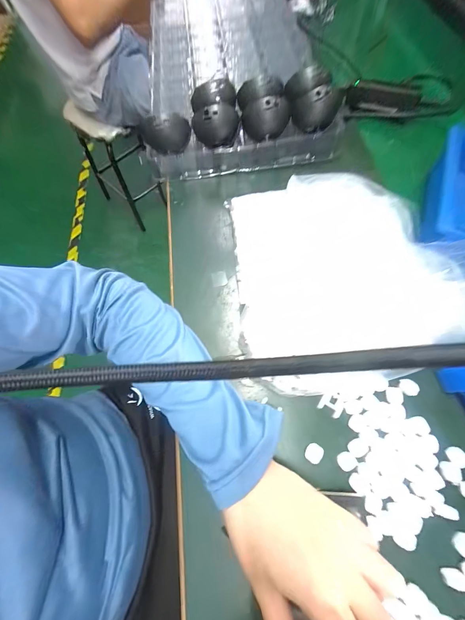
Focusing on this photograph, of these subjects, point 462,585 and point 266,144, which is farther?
point 266,144

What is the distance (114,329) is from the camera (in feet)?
0.819

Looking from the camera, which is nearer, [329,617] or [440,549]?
[329,617]

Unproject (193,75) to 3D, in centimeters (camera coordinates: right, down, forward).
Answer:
(-7.7, -46.9, 49.6)

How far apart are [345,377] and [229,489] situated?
0.537 ft

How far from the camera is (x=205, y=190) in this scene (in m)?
0.429

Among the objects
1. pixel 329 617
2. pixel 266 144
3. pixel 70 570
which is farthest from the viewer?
pixel 266 144

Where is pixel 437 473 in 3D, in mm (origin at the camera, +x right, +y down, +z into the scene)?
(194, 155, 235)

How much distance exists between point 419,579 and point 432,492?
68 mm

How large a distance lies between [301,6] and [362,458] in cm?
100.6

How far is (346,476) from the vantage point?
23.9 cm

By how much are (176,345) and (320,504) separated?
0.181m

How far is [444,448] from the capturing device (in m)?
0.244

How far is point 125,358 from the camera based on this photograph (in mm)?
248

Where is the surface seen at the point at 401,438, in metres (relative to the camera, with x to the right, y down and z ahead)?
(0.169, 0.129, 0.248)

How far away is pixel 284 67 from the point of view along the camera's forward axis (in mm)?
444

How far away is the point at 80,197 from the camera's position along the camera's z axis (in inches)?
60.91

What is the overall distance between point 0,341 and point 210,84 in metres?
0.432

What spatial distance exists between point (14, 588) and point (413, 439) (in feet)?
1.215

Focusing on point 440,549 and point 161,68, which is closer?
point 440,549

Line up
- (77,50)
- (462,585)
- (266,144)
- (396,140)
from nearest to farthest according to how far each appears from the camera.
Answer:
(462,585), (266,144), (396,140), (77,50)

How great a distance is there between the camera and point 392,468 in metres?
0.239

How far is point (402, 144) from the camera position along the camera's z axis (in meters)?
0.502
